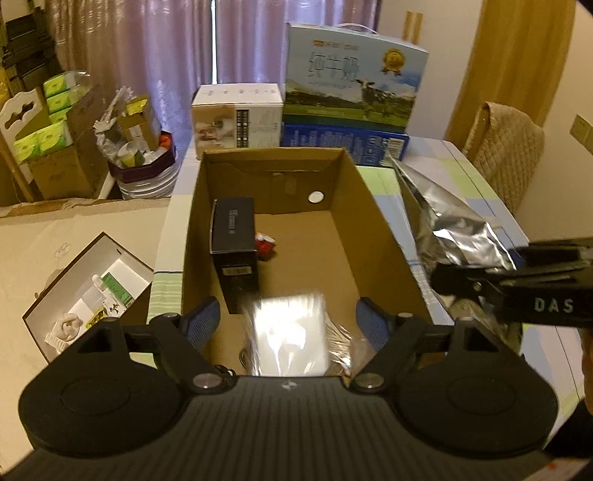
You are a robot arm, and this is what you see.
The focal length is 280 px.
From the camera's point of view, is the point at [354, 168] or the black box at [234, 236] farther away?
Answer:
the point at [354, 168]
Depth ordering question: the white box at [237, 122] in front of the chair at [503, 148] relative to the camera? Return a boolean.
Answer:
true
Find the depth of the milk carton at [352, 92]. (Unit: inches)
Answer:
~18.8 inches
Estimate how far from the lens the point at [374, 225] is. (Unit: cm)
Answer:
~32.4 centimeters
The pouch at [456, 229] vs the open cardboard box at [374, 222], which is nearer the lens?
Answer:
the pouch
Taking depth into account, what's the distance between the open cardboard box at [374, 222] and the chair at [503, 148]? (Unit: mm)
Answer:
~803 millimeters
